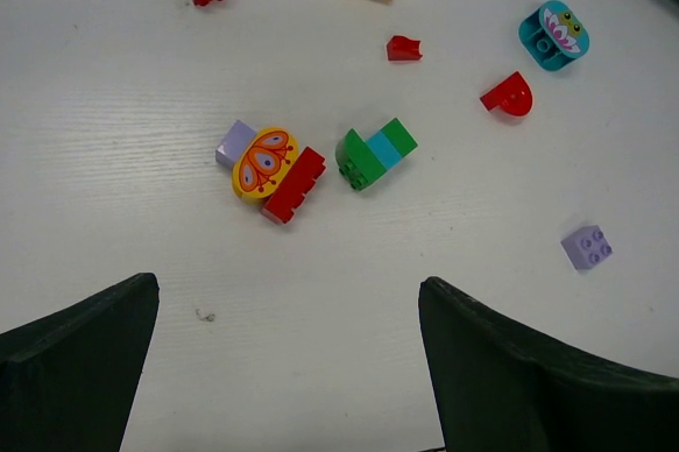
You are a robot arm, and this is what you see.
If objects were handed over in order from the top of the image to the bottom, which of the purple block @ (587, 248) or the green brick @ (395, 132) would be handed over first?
the green brick
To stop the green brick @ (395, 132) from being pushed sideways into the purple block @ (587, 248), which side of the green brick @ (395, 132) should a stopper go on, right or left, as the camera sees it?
right
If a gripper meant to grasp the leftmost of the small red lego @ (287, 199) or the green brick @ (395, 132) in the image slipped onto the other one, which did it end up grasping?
the green brick
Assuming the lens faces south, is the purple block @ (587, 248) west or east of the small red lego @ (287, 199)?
west
